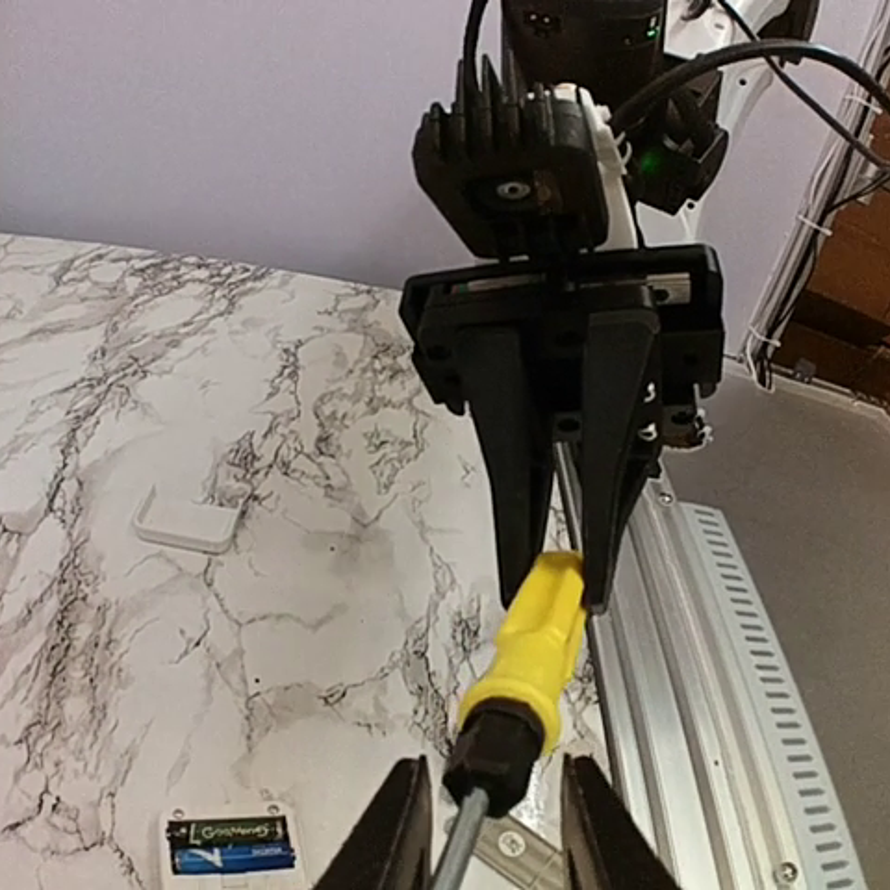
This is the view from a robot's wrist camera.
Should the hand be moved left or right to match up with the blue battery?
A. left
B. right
A. left
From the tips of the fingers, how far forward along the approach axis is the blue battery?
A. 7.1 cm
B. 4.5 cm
B. 4.5 cm
